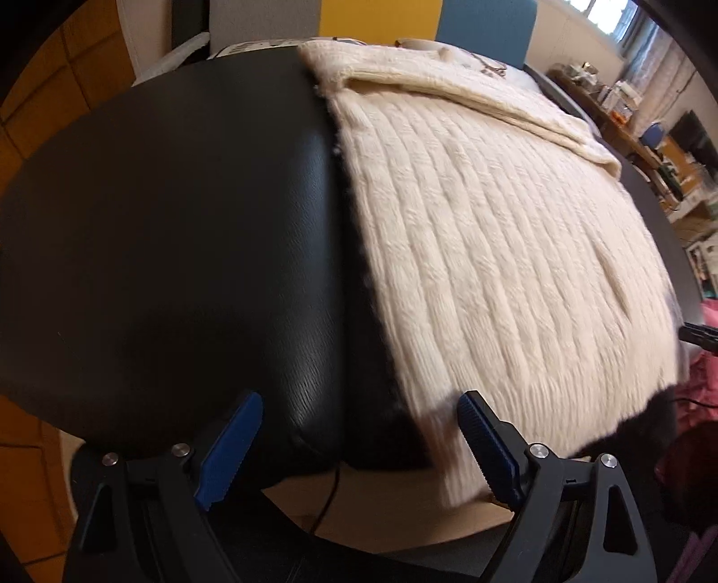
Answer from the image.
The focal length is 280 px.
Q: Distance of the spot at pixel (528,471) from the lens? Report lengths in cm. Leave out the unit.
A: 6.1
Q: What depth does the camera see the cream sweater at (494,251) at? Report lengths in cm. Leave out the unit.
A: 15.3
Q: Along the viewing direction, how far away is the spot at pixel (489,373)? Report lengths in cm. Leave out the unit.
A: 12.8
